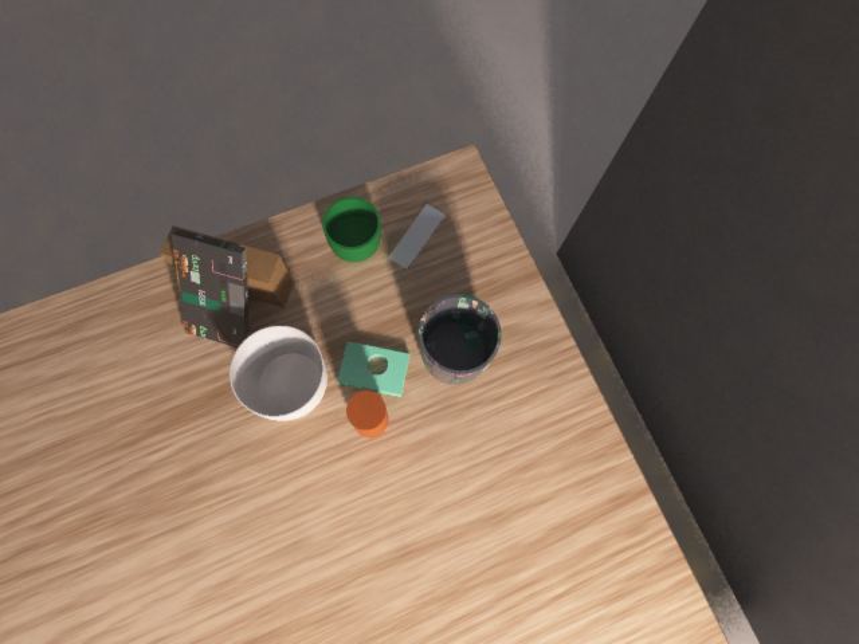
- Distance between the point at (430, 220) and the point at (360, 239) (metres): 0.09m
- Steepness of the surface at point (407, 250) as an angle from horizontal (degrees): 1°
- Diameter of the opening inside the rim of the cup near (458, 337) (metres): 0.08m
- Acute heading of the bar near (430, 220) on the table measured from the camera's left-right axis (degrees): 57°
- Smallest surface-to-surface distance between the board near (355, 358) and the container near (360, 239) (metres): 0.10m
